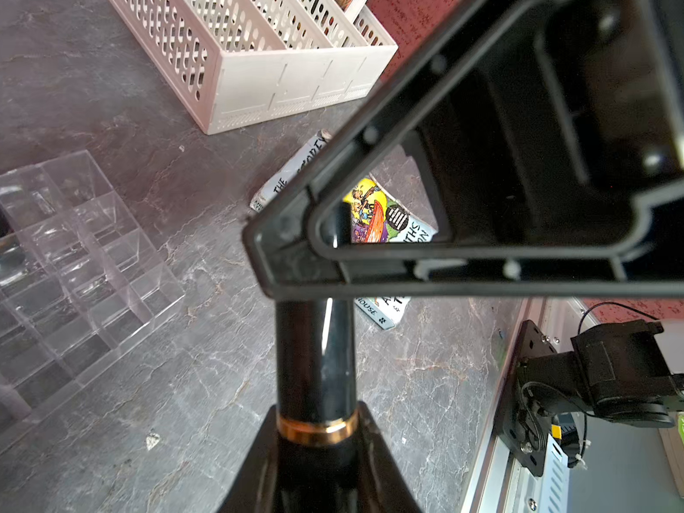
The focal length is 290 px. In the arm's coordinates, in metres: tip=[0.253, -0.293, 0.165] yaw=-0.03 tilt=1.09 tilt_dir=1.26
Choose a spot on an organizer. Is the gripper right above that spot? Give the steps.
Organizer: at (256, 56)
Where the gripper would land: (218, 431)
Gap right in the picture ~ -0.033 m (measured parallel to the ground, though from here the point appears right of the landing spot)
Gap up in the picture ~ 0.282 m
Picture right, in the arm's axes = (cos(yaw), sin(yaw)) = (cos(-0.03), sin(-0.03)) = (1.000, -0.030)
Picture up, in the arm's axes = (-sin(yaw), cos(yaw)) = (0.030, 1.000)
Move = gap right * picture right + gap up * picture up = -0.033 * (1.000, -0.030) + 0.282 * (0.030, 1.000) = (-0.025, 0.283) m
Target = tip + move = (0.253, -0.293) + (-0.025, 0.283) = (0.228, -0.010) m
Length of the move = sqrt((-0.025)**2 + 0.283**2) = 0.284 m
Lined up (within 0.02 m)? 0.284 >= 0.02, so no
